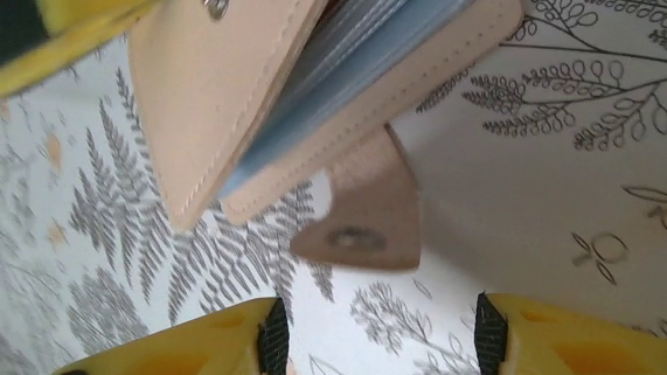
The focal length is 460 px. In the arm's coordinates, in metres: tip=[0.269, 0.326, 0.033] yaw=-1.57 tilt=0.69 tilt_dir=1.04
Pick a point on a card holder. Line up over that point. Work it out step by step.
Card holder: at (280, 25)
Where the gripper would land: (429, 282)
Error right in the image ≈ -0.008 m
Error up in the image ≈ 0.057 m
Image right, in the arm's axes = (cos(yaw), sin(yaw)) = (cos(-1.57), sin(-1.57)) = (0.001, -1.000)
Image up, in the arm's axes = (-sin(yaw), cos(yaw)) = (1.000, 0.001)
Move = error right × image right + error up × image up = -0.008 × (0.001, -1.000) + 0.057 × (1.000, 0.001) = (0.057, 0.008) m
New position = tip + move = (0.269, 0.326) + (0.057, 0.008) = (0.326, 0.334) m
Length of the move = √(0.057² + 0.008²) = 0.058 m
Lined up before moving (within 0.02 m)? 0.058 ≥ 0.02, so no
